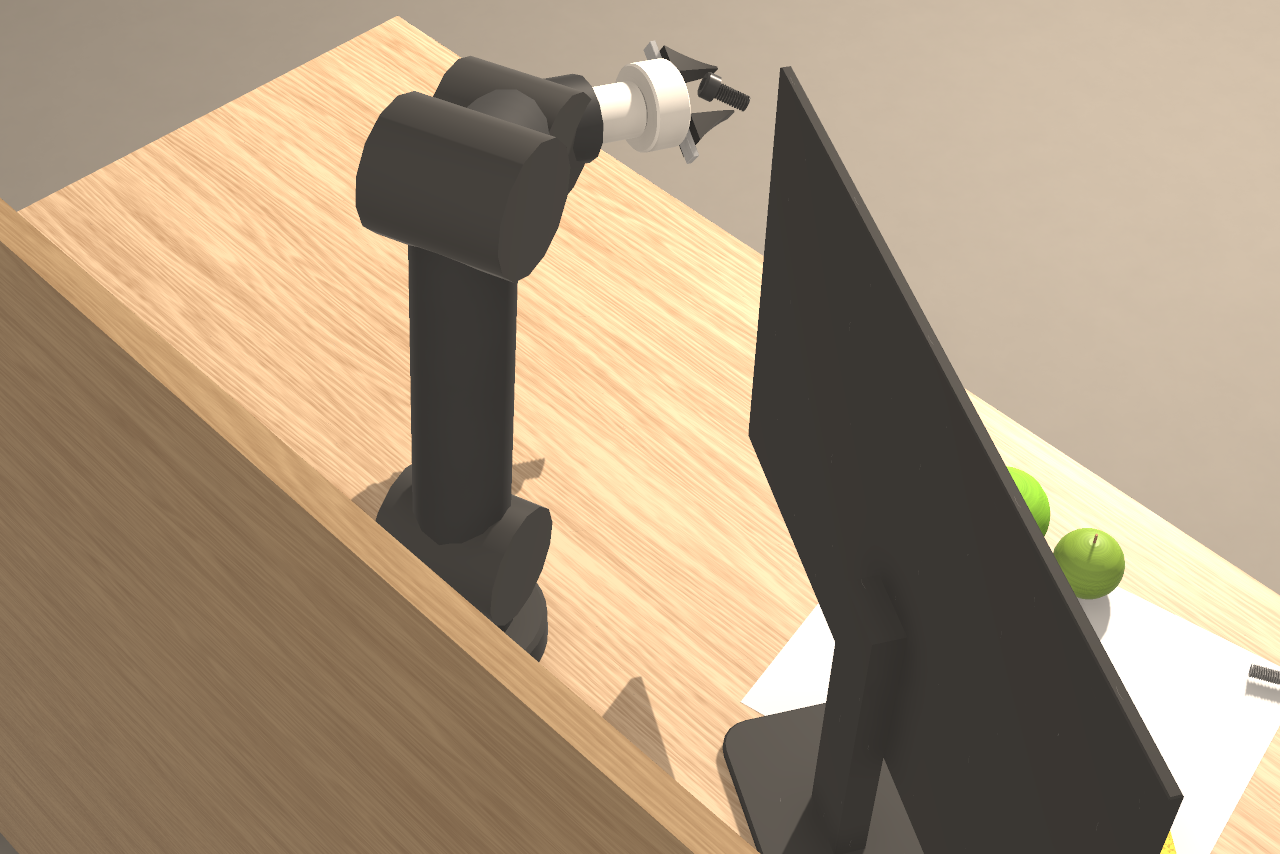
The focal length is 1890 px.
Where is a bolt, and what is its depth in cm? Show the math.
Location: (721, 92)
Edge pixels: (700, 82), (747, 105)
Span in pixels = √((747 - 700)² + (105 - 82)²) = 52 px
Physical span ≈ 4.9 cm
Distance from the camera = focal length · physical span / span in pixels = 1890 · 4.9 / 52 = 178.1 cm
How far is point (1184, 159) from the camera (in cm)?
313.5
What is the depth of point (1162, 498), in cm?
262.1
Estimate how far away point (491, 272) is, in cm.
126.3
